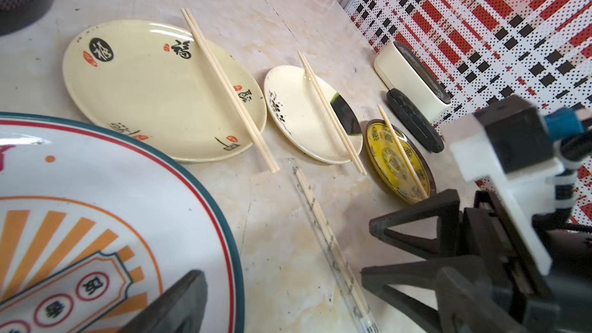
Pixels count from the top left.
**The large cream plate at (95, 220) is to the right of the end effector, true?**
no

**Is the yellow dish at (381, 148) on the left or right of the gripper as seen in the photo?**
right

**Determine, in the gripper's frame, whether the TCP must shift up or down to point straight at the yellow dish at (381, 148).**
down

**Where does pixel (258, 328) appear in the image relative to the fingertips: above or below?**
below

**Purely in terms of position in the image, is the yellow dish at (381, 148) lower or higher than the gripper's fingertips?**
higher

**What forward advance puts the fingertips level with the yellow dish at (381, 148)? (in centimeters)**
27.8 cm

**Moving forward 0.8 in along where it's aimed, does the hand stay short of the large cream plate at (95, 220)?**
yes

